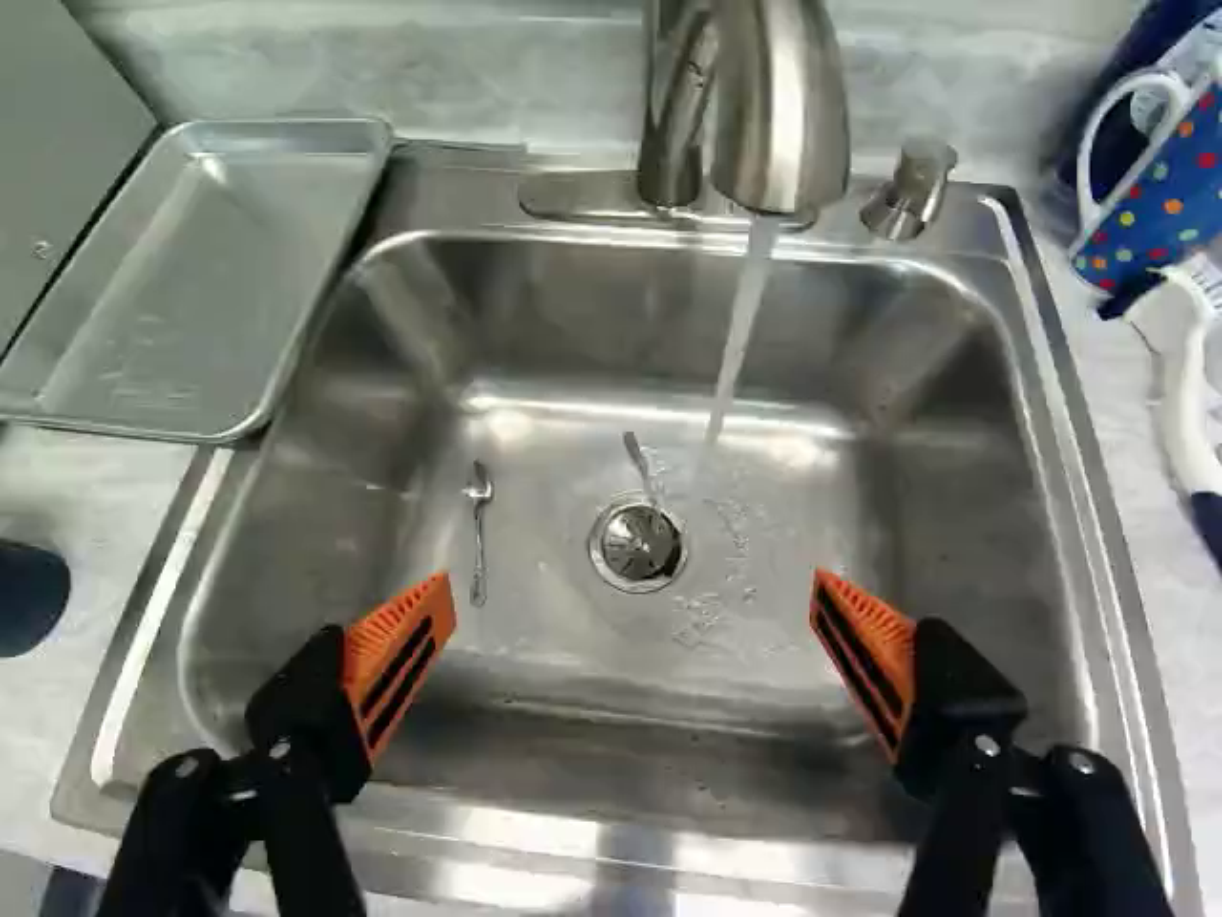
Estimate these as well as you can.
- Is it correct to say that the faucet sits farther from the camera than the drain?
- No
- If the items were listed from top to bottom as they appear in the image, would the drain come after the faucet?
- Yes
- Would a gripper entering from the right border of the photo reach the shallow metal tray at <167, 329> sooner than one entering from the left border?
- No
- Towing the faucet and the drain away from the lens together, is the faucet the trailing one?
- Yes
